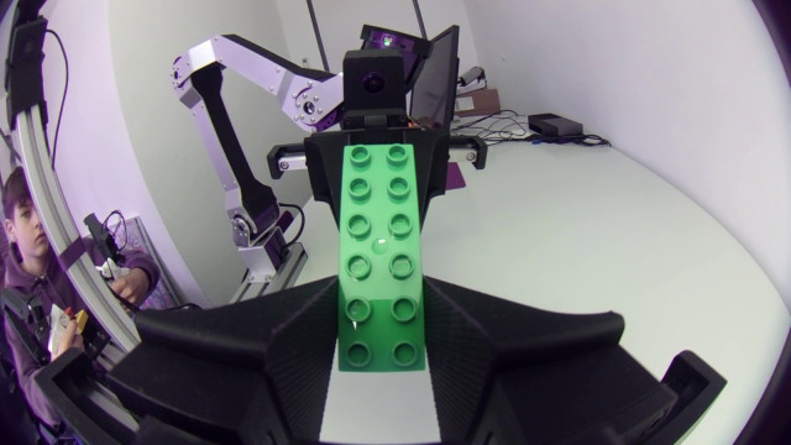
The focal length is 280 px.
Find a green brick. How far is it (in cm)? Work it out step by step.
Pixel: (380, 273)
Edges: (340, 258), (419, 258)
Size in pixels = 419 - 340 = 79 px
Real size ≈ 3.0 cm
Depth = focal length × real size / size in pixels = 280 × 3.0 / 79 = 10.6 cm
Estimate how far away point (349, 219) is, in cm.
10.9
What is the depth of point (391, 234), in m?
0.109
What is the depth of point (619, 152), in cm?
62.9
